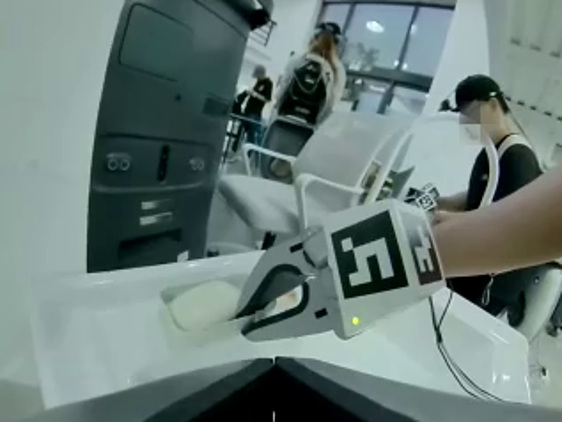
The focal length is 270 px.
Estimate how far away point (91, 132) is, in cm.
20.0
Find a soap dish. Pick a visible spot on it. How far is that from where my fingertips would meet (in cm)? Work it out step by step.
Where the fingertips would meet: at (294, 343), depth ≈ 11.0 cm
Soap dish: at (206, 304), depth ≈ 26.8 cm
Forward = object depth - fingertip depth = 26.8 - 11.0 = 15.8 cm
Right of the fingertips ≈ -8.1 cm
Down from the fingertips ≈ 3.4 cm
Distance = √(forward² + right² + down²) = √(15.8² + (-8.1)² + 3.4²) = 18.1 cm
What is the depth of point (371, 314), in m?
0.17
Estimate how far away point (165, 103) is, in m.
0.54
